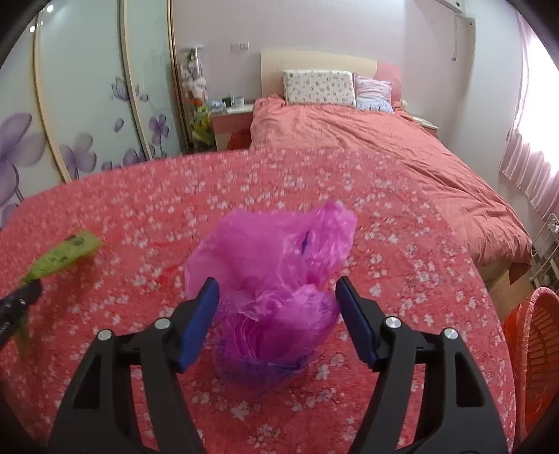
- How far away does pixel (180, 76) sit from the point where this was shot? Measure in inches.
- Depth: 61.4 inches.
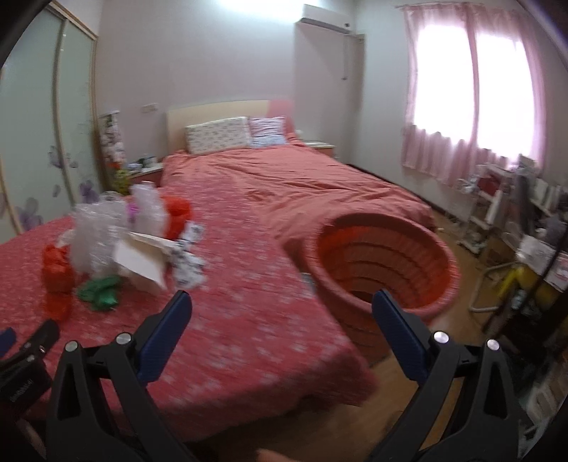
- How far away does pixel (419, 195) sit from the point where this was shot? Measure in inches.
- Depth: 90.4 inches.
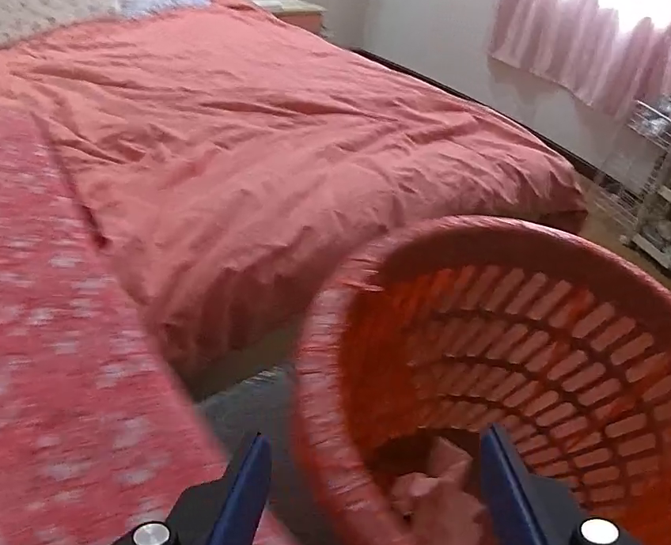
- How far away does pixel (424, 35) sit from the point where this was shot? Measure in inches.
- Depth: 106.4 inches.
